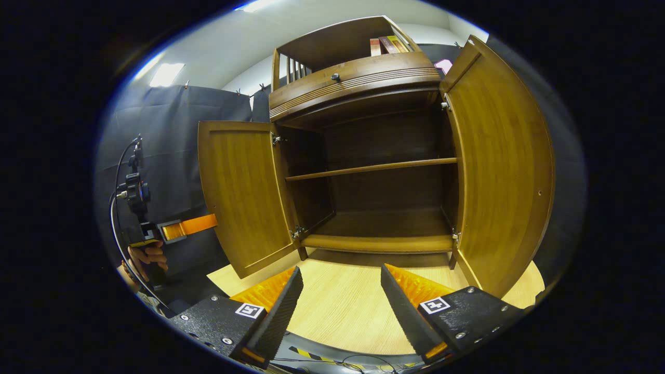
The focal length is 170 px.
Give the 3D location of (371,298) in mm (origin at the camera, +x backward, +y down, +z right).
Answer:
(-374, 349, 110)

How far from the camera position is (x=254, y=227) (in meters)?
0.50

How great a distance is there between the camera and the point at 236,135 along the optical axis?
1.439 ft

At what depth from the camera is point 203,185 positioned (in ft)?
1.16

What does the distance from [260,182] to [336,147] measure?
490mm

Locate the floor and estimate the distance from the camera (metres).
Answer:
(343, 306), 0.359 metres

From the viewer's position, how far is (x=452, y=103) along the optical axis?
0.25 meters

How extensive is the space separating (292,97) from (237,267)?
67.5 cm

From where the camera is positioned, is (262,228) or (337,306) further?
(262,228)

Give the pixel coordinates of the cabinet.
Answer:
(374, 171)

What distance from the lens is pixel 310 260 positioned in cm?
67.3

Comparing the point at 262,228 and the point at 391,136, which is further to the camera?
the point at 391,136

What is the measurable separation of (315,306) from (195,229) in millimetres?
405

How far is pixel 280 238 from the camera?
1.938 ft

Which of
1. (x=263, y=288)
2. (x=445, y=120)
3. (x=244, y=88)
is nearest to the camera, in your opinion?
(x=263, y=288)

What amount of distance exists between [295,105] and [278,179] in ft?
1.03

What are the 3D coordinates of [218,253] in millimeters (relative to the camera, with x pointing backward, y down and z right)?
(-865, 485, -793)

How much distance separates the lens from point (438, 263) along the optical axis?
446 mm

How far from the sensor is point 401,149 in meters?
0.72
